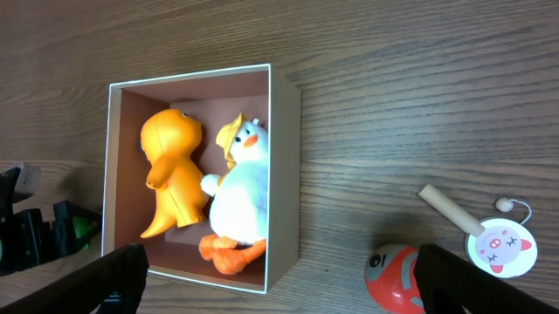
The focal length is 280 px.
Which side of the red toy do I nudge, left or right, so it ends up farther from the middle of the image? left
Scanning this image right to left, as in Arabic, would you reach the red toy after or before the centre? before
